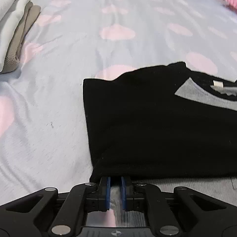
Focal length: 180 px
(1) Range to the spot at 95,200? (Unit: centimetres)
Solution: Approx. 8.9 centimeters
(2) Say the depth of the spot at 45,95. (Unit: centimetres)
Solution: Approx. 20.7 centimeters
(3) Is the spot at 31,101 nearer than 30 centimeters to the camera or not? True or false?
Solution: True
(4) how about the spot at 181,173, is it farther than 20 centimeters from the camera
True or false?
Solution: False
